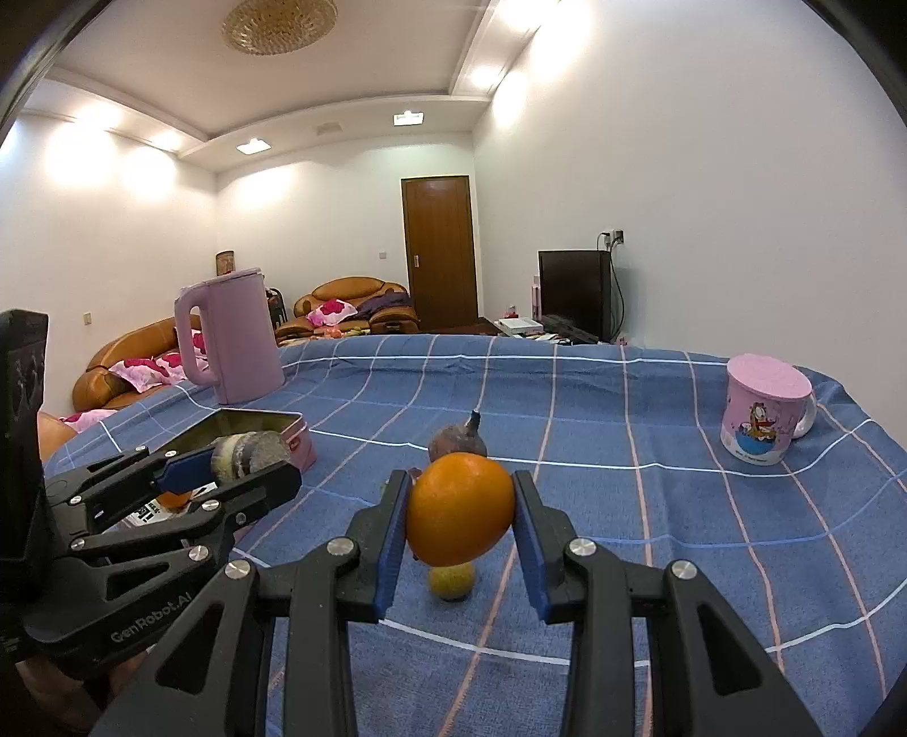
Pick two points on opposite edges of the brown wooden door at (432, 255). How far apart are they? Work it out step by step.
Real size ≈ 90.4 cm
Endpoints: (406, 258), (475, 252)
Size in the image = √((475 − 406)² + (258 − 252)²) = 69 px
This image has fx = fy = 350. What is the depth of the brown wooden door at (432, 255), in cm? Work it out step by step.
Distance from the camera = focal length × real size ÷ size in the image = 350 × 90.4 ÷ 69 = 458.6 cm
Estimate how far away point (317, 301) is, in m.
3.776
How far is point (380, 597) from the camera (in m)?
0.065
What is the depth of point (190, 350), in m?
0.421
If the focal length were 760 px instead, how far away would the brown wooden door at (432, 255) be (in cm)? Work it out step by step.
Distance from the camera = focal length × real size ÷ size in the image = 760 × 90.4 ÷ 69 = 995.7 cm
